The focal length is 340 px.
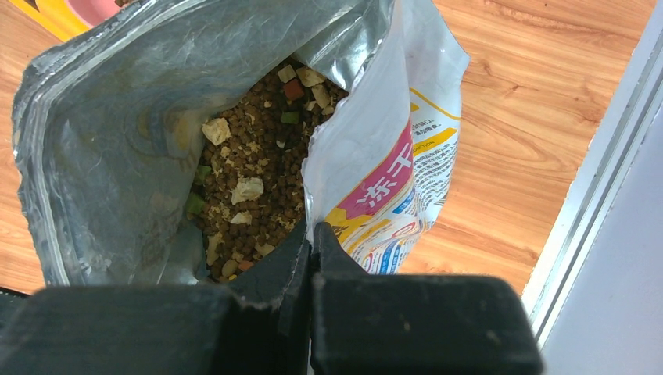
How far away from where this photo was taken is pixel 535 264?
1.326ft

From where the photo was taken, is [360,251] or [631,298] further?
[631,298]

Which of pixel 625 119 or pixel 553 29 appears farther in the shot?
pixel 625 119

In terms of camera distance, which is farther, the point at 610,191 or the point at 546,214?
the point at 610,191

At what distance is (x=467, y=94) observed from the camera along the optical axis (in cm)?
37.0

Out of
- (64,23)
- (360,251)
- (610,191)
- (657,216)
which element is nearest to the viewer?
(360,251)

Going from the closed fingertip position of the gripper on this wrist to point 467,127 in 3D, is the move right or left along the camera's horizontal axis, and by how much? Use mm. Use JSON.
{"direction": "right", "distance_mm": 163}

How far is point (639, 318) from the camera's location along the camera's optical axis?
36.5 centimetres

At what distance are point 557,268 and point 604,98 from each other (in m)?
0.213

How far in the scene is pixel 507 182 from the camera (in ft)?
1.267

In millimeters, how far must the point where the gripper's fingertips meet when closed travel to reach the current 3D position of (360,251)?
35

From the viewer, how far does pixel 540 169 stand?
38.1 cm

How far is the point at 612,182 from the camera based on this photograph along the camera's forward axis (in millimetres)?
417

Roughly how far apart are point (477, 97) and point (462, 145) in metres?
0.055

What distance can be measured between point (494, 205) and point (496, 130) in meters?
0.088

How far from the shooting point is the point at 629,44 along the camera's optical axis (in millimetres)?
352

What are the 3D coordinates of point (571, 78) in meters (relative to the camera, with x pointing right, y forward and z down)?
(0.265, 0.361, -0.117)

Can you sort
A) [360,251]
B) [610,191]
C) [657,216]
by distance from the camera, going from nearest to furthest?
[360,251] → [657,216] → [610,191]

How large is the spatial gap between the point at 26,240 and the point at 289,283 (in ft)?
1.710

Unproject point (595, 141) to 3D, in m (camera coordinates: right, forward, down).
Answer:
(0.302, 0.375, -0.050)

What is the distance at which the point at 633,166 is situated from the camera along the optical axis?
16.33 inches

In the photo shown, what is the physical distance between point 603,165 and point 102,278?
50.0 cm

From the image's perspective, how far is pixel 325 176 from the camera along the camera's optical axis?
0.385 feet

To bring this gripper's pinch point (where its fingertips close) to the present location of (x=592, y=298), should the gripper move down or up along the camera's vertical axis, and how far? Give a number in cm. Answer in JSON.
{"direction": "down", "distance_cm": 12.6}

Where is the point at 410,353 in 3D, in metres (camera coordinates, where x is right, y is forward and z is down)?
(0.007, 0.029, 0.015)

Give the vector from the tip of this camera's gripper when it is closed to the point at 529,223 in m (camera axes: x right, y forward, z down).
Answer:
(0.244, 0.245, 0.026)

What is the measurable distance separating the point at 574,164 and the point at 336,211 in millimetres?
372
